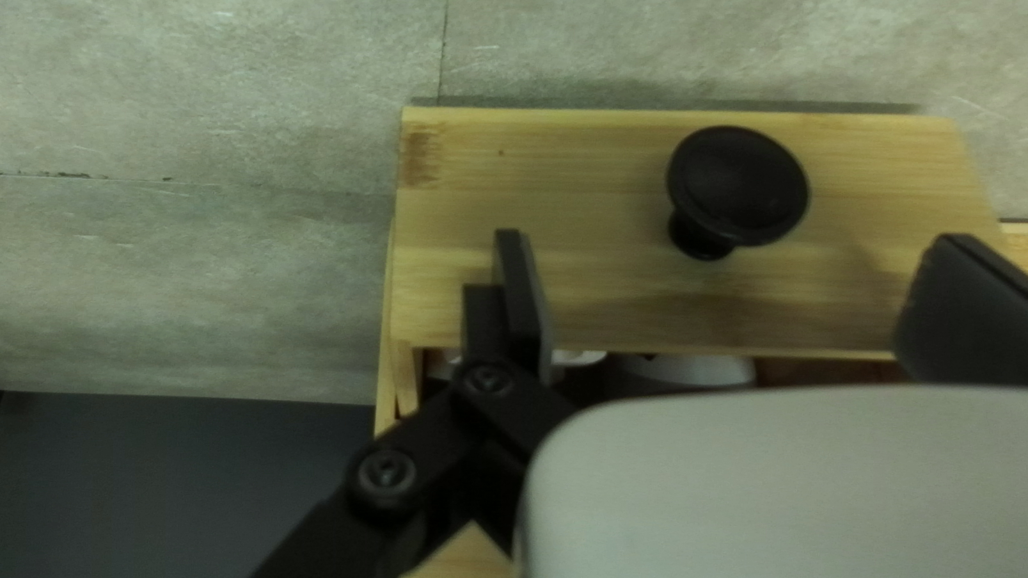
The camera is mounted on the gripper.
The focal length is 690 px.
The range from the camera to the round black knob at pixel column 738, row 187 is 16 cm.
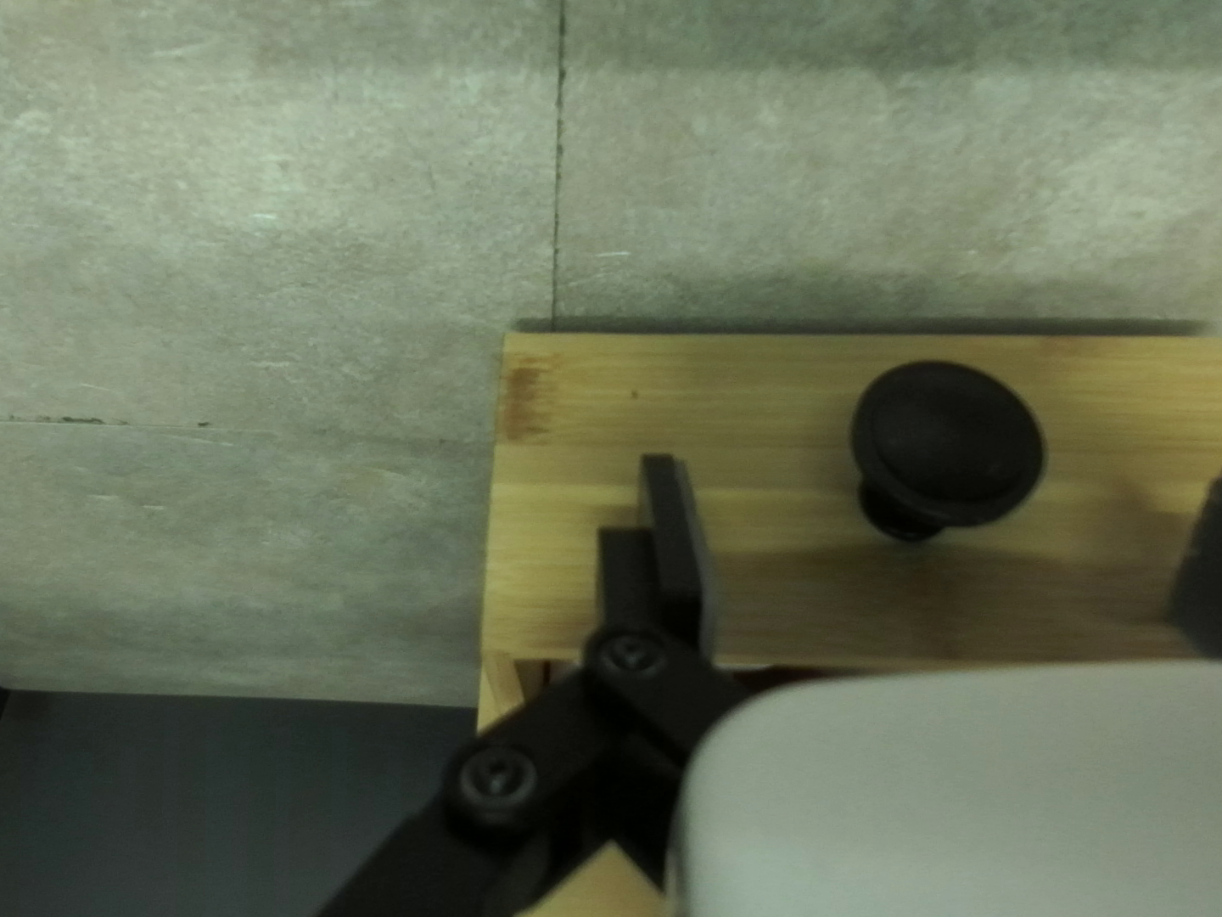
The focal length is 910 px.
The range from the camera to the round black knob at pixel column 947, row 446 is 16 cm.
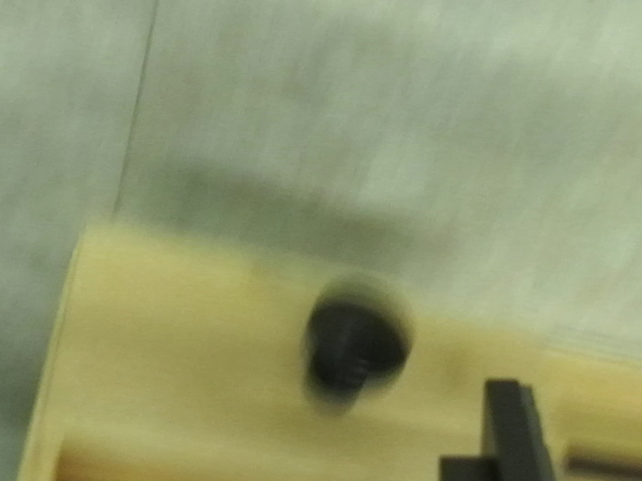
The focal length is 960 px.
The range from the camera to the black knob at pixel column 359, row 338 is 27 cm.
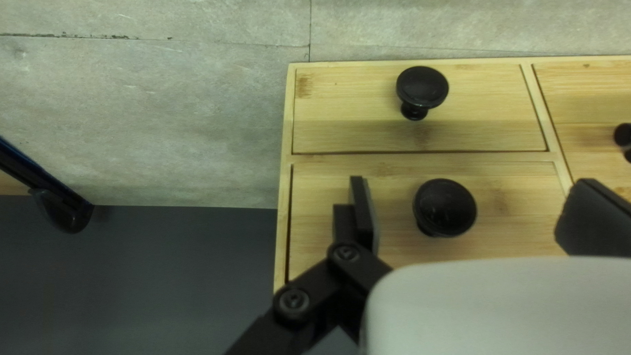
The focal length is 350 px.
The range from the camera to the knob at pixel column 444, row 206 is 18 cm.
